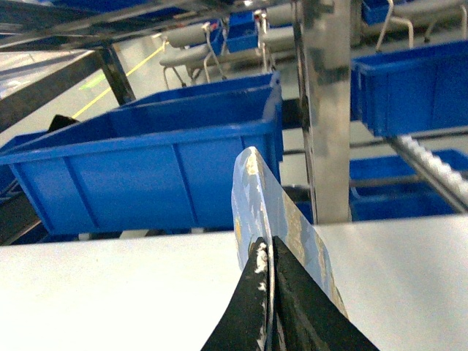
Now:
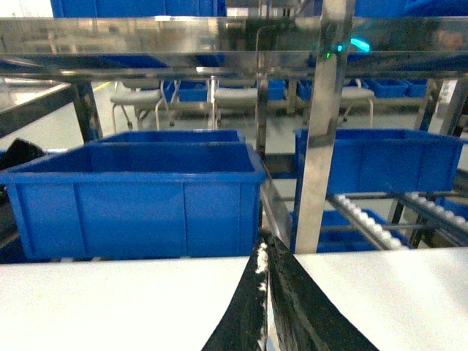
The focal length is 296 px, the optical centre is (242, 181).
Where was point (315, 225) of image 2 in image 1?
[341, 186]
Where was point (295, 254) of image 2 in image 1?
[319, 223]
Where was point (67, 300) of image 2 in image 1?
[60, 283]
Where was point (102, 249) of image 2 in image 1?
[111, 224]
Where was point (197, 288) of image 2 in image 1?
[191, 270]
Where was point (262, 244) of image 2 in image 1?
on the gripper
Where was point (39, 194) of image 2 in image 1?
[37, 172]
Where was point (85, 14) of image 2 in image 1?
out of view
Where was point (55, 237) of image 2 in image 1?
[66, 213]
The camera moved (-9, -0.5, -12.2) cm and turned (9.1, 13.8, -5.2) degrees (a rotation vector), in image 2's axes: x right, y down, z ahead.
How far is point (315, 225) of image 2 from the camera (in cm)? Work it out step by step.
In image 1: (341, 186)
Lens distortion: small
Without the rotation = (341, 186) rotated by (-9.1, -13.8, 5.2) degrees = (264, 238)
Parallax in x = 264 − 315 = -51 px
Pixels from centre = 264 − 242 = 22 px
Depth = (focal length × move right − pixels from centre × move ahead) ÷ parallax = (296 × (-9) − 22 × (-12.2)) ÷ (-51) = (-2664 − (-268.4)) ÷ (-51) = -2395.6 ÷ (-51) = 47.0 cm
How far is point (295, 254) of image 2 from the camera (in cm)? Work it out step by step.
In image 1: (319, 223)
Lens distortion: small
Without the rotation = (319, 223) rotated by (-9.1, -13.8, 5.2) degrees = (241, 274)
Parallax in x = 241 − 295 = -54 px
Pixels from centre = 241 − 242 = -1 px
Depth = (focal length × move right − pixels from centre × move ahead) ÷ parallax = (296 × (-9) − (-1) × (-12.2)) ÷ (-54) = (-2664 − 12.2) ÷ (-54) = -2676.2 ÷ (-54) = 49.6 cm
